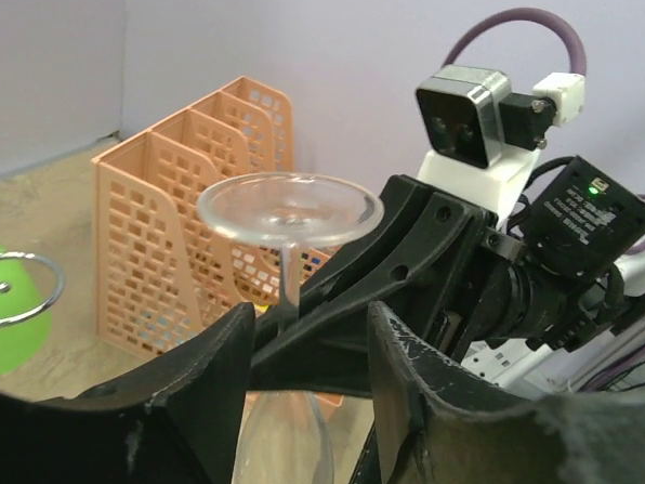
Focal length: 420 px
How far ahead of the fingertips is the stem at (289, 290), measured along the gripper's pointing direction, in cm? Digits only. 1.9
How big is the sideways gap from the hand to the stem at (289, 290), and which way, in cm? 1.0 left
